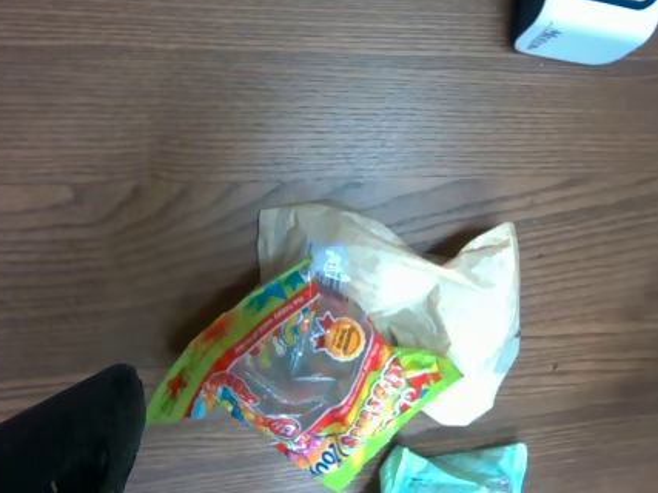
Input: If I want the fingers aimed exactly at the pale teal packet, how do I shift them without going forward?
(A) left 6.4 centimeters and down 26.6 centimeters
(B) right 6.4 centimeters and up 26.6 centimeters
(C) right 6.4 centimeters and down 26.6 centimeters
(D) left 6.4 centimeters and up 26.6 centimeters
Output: C
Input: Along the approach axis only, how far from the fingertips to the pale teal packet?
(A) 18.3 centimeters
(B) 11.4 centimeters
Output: A
